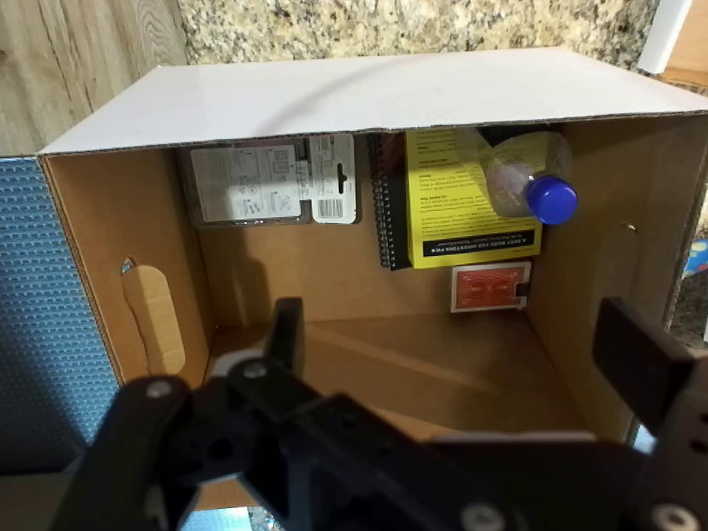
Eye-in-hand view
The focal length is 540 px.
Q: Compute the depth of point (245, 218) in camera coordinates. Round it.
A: 0.56 m
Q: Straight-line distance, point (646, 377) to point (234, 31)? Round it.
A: 0.47 m
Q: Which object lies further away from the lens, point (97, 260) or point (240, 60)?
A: point (240, 60)
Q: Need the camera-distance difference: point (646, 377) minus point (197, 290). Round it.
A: -0.44 m
